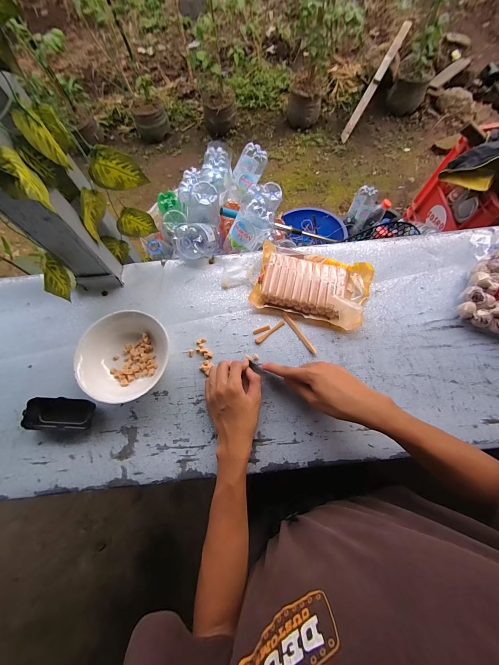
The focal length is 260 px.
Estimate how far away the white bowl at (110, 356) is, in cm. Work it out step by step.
Endpoints: (74, 357), (168, 357)
Physical size ≈ 16.2 cm
Size in pixels = 168 - 74 = 94 px
Depth = focal length * physical size / size in pixels = 260 * 16.2 / 94 = 44.8 cm
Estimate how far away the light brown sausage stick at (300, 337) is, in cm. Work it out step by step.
Endpoints: (283, 312), (316, 355)
Physical size ≈ 10.0 cm
Size in pixels = sqrt((316 - 283)^2 + (355 - 312)^2) = 54 px
Depth = focal length * physical size / size in pixels = 260 * 10.0 / 54 = 48.1 cm
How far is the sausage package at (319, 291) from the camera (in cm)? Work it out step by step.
Endpoints: (260, 272), (367, 299)
Physical size ≈ 20.9 cm
Size in pixels = sqrt((367 - 260)^2 + (299 - 272)^2) = 110 px
Depth = focal length * physical size / size in pixels = 260 * 20.9 / 110 = 49.4 cm
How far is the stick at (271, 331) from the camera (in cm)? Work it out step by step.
Endpoints: (255, 342), (283, 319)
Physical size ≈ 6.8 cm
Size in pixels = sqrt((283 - 255)^2 + (342 - 319)^2) = 36 px
Depth = focal length * physical size / size in pixels = 260 * 6.8 / 36 = 49.1 cm
